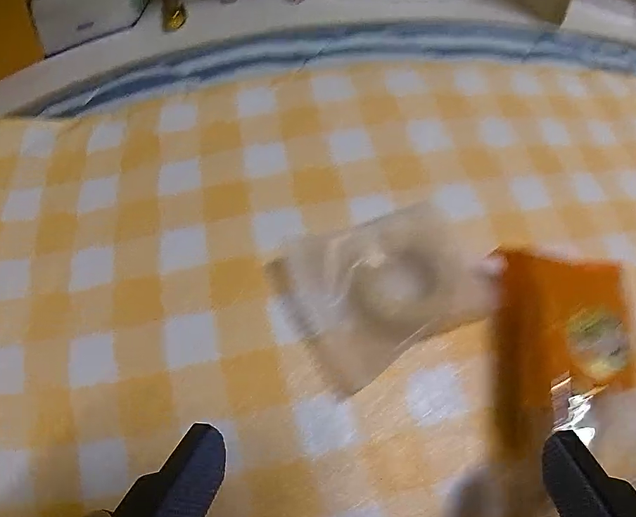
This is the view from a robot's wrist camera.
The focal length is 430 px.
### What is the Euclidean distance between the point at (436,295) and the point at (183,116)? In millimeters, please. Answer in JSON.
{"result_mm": 116}

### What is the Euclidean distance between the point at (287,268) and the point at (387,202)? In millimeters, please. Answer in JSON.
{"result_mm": 40}

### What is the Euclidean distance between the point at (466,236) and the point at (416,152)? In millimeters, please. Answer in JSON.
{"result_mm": 37}

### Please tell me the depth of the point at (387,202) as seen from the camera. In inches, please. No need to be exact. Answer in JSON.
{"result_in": 6}

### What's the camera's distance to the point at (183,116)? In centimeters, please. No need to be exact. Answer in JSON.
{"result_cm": 16}

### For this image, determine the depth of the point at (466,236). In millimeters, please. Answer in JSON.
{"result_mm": 137}

